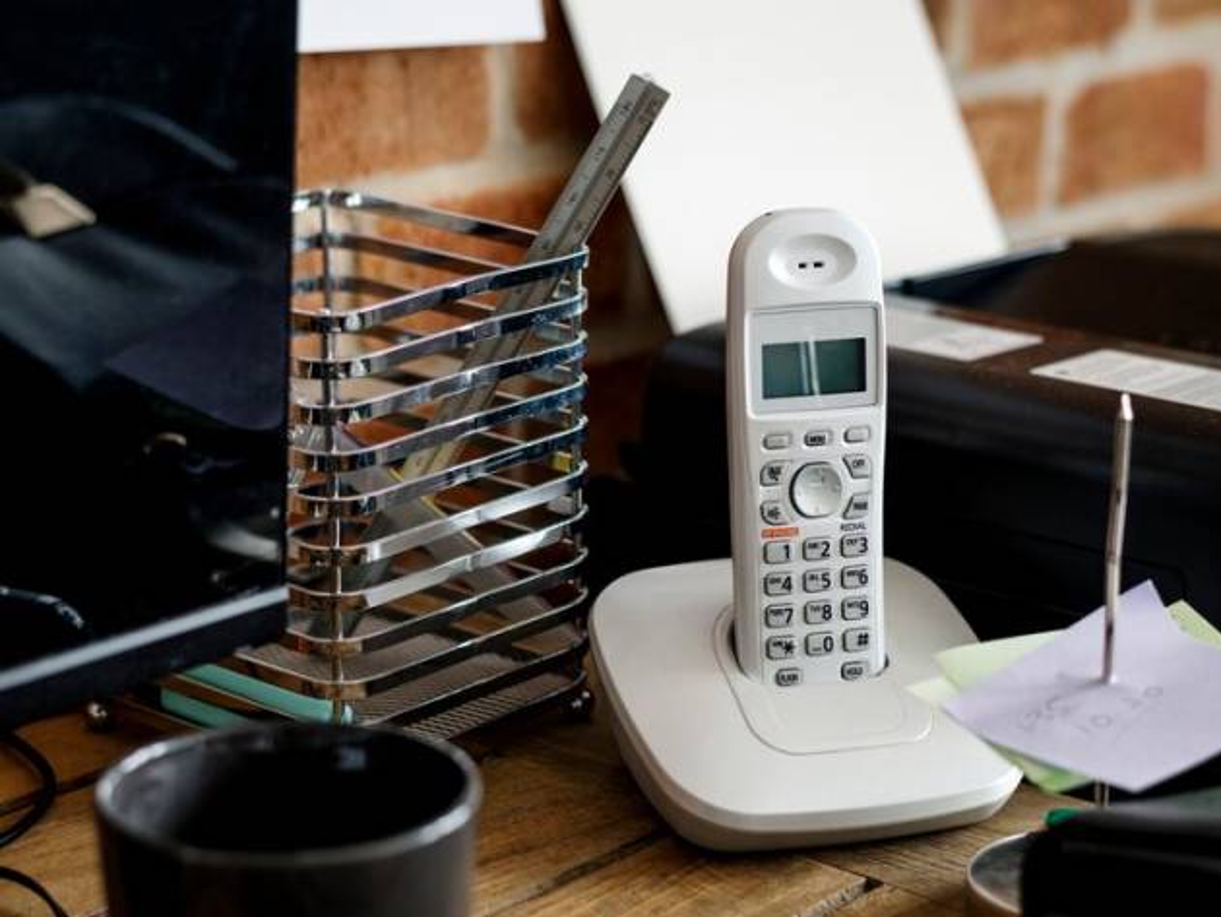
What's the range from the camera to the metal ruler in holder at column 435, row 462 in mm? Just the number. -> 1059
how wide the cordless phone handset is in mm? Just the number. -> 47
Give me the depth of the cordless phone handset. Answer in mm. Just the number. -> 1010
When you look at this photo, can you tell me which of the two, the ruler at column 504, row 347 or the green sticky note at column 1010, row 652, is positioned farther away from the camera that took it? -> ruler
Work out how long the metal ruler in holder at column 435, row 462 is. Answer in mm. Just the number. -> 223
larger object among the cordless phone handset and the ruler at column 504, row 347? -> ruler
